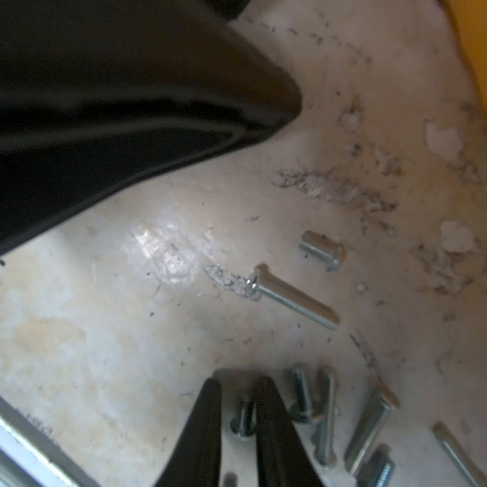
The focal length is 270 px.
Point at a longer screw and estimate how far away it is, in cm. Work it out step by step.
Pixel: (383, 403)
Edges: (345, 466), (390, 391)
Size in the image = √((390 - 345)² + (466 - 391)²) = 87 px
Physical size ≈ 3.1 cm
Depth = focal length × physical size / size in the image = 270 × 3.1 / 87 = 9.6 cm
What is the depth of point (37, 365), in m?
0.092
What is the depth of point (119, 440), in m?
0.097
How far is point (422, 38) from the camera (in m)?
0.073
